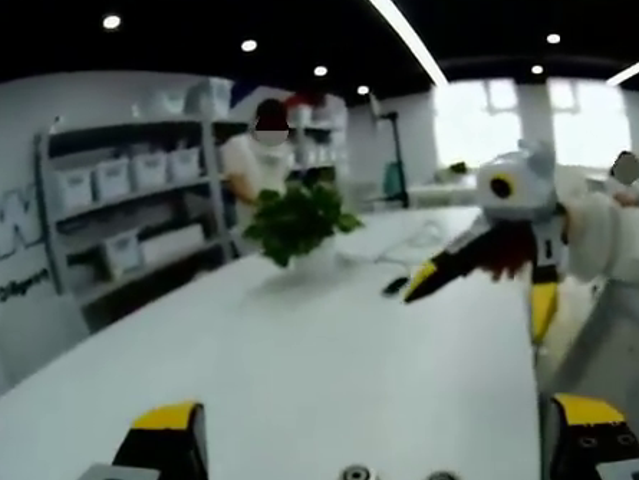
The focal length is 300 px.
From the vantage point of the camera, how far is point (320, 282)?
923mm

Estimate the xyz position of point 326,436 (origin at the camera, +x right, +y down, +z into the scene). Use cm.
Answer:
(0.0, 25.2, 33.8)

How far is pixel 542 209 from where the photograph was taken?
22.5cm

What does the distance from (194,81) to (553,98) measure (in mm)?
5380

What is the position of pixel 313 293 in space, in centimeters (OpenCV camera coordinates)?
(-1.7, 14.9, 84.2)

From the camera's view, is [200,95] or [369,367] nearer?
[369,367]

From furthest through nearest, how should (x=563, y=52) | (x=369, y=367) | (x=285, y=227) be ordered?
(x=563, y=52), (x=285, y=227), (x=369, y=367)

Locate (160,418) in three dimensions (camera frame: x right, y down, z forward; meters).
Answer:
(-0.060, 0.060, 0.084)

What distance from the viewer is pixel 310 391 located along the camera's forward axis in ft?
1.44

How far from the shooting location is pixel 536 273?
21.2cm

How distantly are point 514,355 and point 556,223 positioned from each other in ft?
0.93

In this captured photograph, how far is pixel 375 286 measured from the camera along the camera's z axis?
2.651 feet

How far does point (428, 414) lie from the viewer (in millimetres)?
334

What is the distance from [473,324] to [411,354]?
0.15 m

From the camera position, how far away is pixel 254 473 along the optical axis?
0.29 metres

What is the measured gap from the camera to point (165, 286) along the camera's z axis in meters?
2.66

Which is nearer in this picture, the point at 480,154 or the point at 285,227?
the point at 285,227

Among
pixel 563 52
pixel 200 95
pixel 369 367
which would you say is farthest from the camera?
pixel 563 52

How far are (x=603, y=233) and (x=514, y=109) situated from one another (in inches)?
210.03

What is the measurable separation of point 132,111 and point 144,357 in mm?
2002

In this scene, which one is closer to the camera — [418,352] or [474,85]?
[418,352]

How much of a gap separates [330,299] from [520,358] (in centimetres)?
49.5

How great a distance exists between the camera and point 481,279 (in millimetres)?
704
